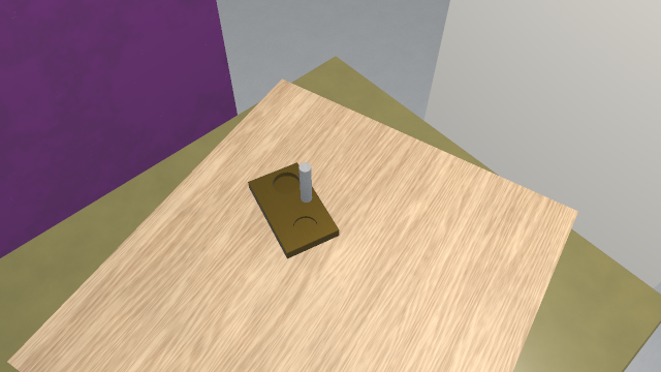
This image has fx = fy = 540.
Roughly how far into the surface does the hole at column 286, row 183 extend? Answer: Approximately 7 millimeters.
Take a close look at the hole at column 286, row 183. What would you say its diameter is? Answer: Approximately 32 millimeters.
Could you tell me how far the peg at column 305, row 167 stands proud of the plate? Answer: Approximately 58 millimeters.
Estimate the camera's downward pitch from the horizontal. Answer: Approximately 54 degrees.
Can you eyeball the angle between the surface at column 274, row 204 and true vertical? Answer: Approximately 90 degrees.
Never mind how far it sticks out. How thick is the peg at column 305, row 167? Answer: Approximately 13 millimeters.
